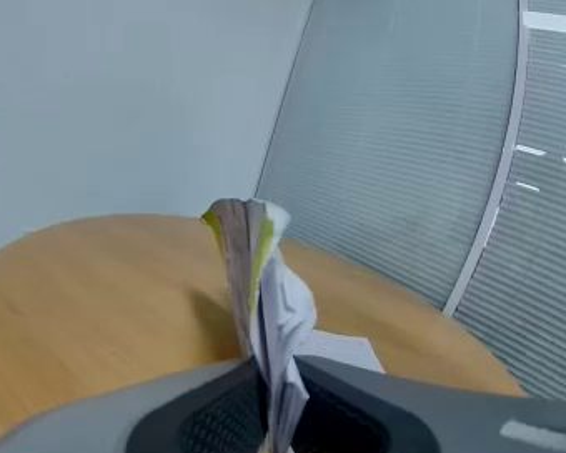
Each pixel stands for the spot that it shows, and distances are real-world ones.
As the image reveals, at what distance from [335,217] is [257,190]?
557mm

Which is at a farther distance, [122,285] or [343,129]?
[343,129]

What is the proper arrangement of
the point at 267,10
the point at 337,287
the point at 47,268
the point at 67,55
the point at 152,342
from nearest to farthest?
1. the point at 152,342
2. the point at 47,268
3. the point at 337,287
4. the point at 67,55
5. the point at 267,10

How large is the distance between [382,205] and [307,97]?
0.705 metres

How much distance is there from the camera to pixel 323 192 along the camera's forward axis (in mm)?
1102

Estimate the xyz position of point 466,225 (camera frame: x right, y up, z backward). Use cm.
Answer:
(57.9, 0.7, -69.8)

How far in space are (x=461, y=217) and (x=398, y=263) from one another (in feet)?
0.866

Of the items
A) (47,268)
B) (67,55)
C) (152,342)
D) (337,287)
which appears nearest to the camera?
(152,342)

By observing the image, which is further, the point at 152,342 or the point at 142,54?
the point at 142,54

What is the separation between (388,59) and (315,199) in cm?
68.9

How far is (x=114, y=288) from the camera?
1.042 ft

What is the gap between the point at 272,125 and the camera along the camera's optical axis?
4.821ft

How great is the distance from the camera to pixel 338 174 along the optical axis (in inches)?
41.58

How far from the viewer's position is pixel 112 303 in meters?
0.286

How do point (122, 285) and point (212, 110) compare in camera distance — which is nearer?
point (122, 285)

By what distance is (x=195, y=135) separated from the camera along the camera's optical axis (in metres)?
1.291

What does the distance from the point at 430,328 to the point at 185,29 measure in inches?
64.83

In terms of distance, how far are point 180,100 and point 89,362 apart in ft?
4.372

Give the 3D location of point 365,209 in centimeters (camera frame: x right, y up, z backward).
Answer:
(32.1, 6.9, -95.7)

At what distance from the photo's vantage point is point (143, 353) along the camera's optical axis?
0.744ft

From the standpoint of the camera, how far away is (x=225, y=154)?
1.412 metres

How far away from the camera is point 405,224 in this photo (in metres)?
0.842

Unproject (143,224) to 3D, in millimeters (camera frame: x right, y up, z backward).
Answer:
(-387, 9, -644)
